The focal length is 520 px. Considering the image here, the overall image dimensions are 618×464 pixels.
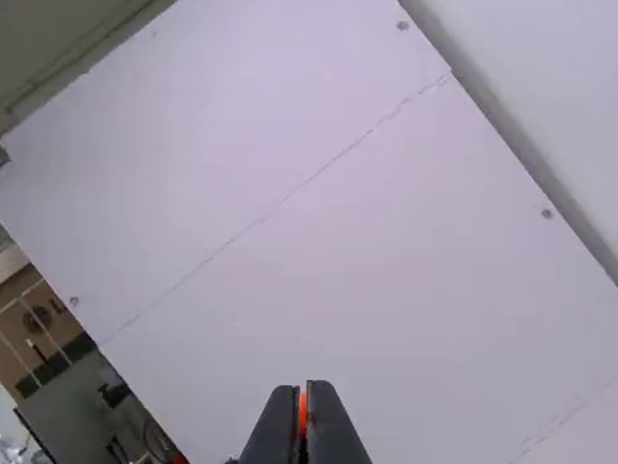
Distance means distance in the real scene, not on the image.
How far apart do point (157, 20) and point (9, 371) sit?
2.396 meters

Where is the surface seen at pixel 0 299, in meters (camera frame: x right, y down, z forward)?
(-1.606, 0.350, 2.692)

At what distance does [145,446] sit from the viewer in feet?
6.056

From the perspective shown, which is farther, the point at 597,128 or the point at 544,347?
the point at 544,347

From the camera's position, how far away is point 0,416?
204.85 inches

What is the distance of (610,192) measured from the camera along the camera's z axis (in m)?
0.801

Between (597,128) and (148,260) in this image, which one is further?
(148,260)

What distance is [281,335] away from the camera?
88.7 centimetres

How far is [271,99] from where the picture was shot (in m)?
0.875

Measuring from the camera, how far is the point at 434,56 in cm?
88.8

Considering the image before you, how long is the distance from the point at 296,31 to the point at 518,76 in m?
0.367

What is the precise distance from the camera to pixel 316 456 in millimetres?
68

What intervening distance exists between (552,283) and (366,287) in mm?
325

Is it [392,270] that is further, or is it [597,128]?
[392,270]

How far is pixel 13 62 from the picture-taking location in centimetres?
222.8

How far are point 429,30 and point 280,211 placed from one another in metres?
0.433

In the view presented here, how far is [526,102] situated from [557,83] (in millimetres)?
94

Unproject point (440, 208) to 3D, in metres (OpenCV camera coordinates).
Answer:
(0.225, -0.040, 0.898)

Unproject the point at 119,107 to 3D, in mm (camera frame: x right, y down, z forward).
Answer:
(-317, -208, 863)

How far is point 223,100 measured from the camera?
0.871m

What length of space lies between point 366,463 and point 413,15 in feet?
3.304
